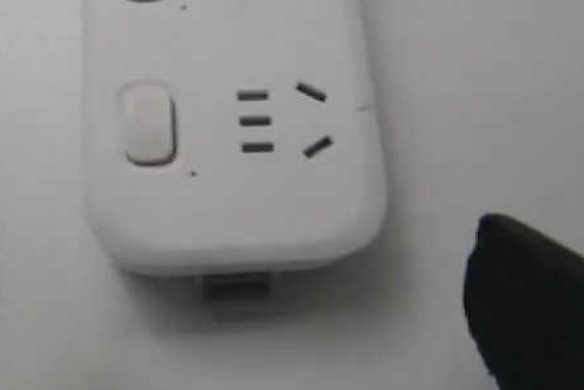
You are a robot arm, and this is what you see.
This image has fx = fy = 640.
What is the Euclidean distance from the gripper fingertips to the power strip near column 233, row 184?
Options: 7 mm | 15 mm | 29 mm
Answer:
29 mm
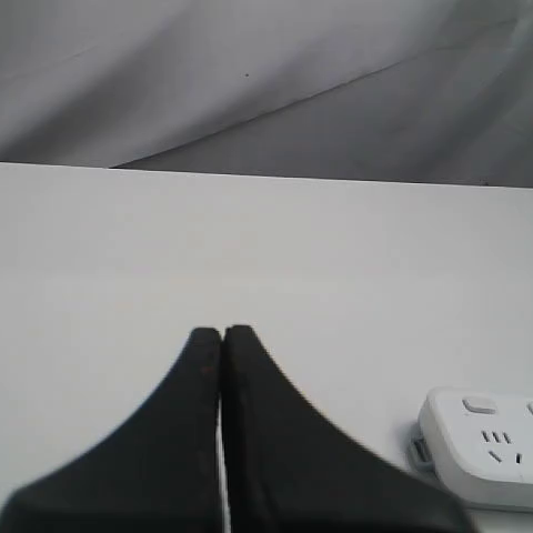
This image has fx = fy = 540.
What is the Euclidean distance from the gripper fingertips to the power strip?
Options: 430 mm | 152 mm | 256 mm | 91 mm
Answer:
256 mm
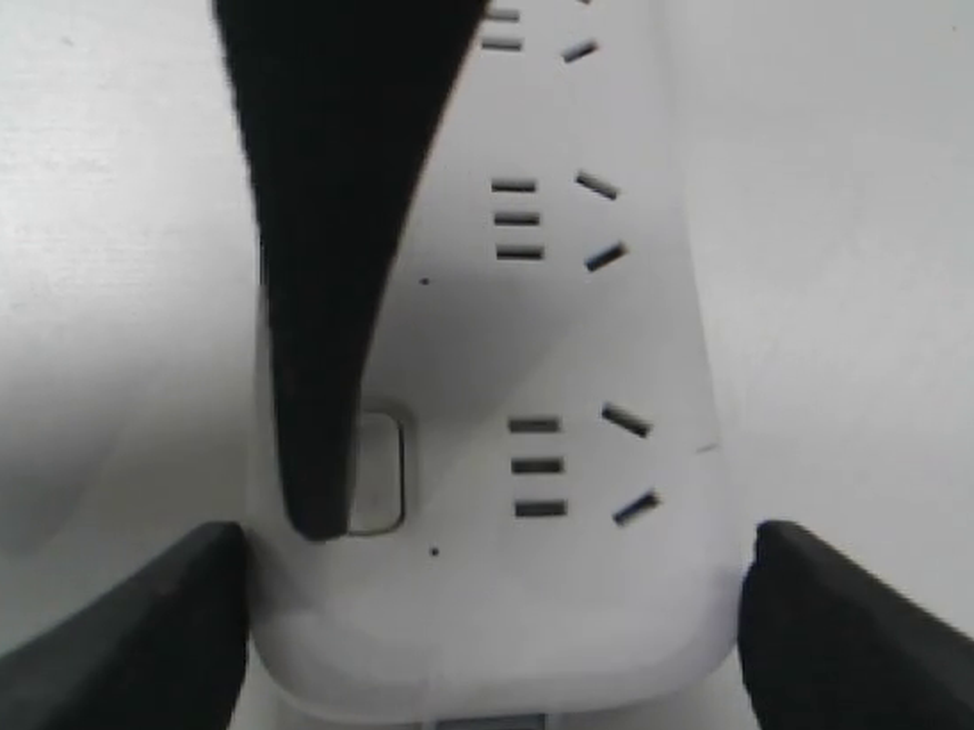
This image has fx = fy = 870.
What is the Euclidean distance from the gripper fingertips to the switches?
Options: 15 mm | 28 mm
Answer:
28 mm
